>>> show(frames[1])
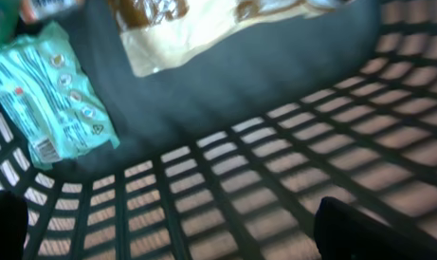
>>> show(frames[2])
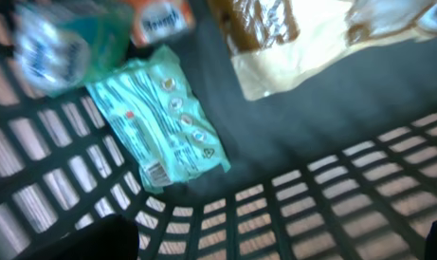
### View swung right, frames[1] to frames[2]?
No.

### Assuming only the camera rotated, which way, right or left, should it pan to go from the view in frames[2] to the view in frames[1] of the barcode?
Right.

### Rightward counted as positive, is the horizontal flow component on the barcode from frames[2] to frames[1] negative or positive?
Negative.

